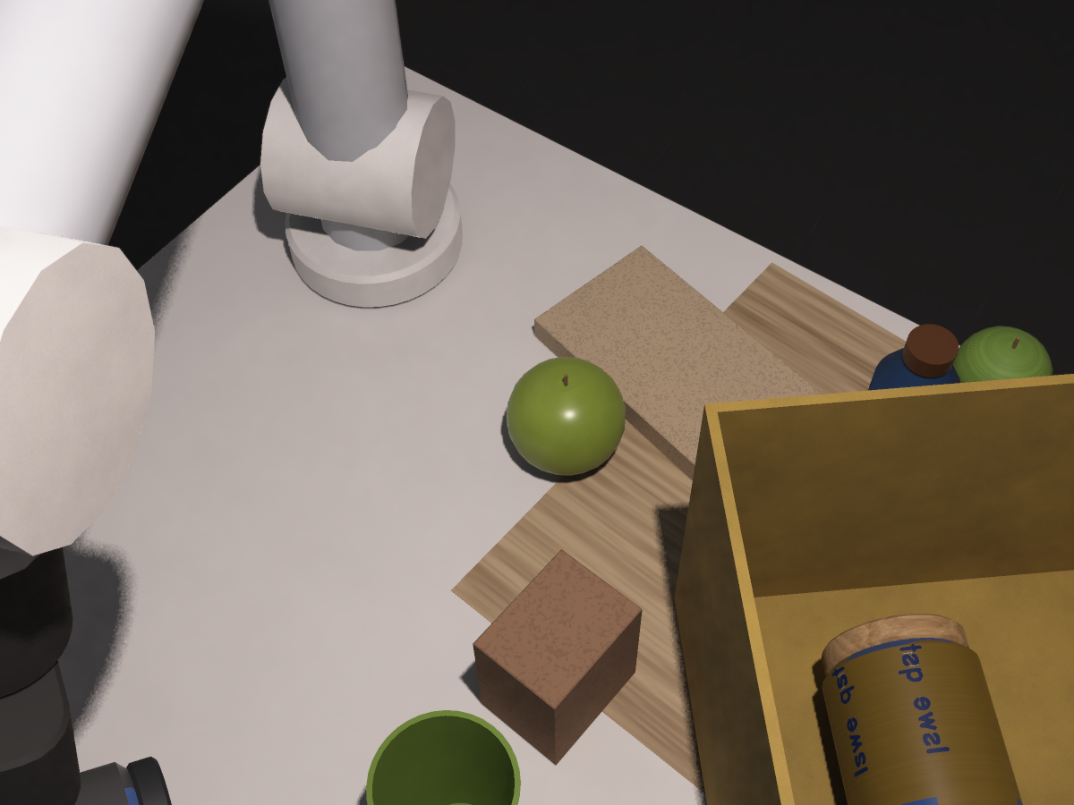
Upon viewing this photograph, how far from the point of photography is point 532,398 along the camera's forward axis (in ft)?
2.693

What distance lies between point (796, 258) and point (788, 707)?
1365 millimetres

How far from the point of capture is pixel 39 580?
18.42 inches

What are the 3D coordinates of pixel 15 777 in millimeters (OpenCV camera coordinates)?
(-196, 141, 481)

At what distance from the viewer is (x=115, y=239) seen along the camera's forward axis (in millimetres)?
2095

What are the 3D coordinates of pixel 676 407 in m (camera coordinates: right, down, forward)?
(0.095, 0.003, 0.871)

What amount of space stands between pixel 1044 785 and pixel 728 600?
0.273 m

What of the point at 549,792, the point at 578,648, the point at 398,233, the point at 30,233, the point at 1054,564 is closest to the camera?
the point at 30,233

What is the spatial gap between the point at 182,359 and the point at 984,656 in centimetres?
58.2

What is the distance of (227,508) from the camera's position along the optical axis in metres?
0.858

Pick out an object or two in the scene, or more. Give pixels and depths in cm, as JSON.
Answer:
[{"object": "box", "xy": [664, 351], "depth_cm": 89.8}]

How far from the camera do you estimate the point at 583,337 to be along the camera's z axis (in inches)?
35.67

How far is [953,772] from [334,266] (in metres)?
0.538

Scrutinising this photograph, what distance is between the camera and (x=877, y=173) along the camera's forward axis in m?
2.141

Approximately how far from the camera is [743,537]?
2.429ft

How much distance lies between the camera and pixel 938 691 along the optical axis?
679mm

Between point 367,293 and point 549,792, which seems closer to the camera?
point 549,792

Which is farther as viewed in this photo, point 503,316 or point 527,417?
point 503,316
